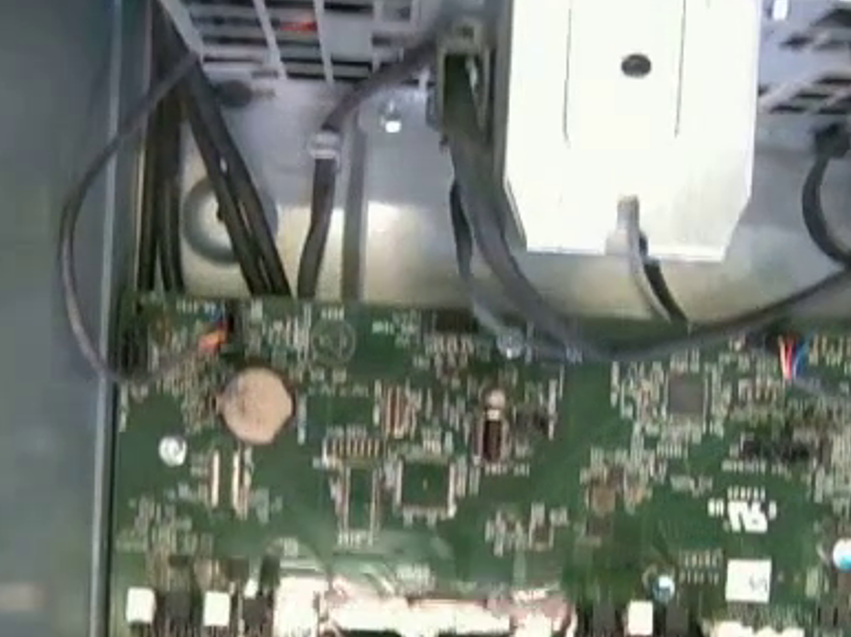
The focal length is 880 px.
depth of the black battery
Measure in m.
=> Can't see any black battery
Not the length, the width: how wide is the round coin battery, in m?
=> 0.020
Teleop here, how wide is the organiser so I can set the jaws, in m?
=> Not found
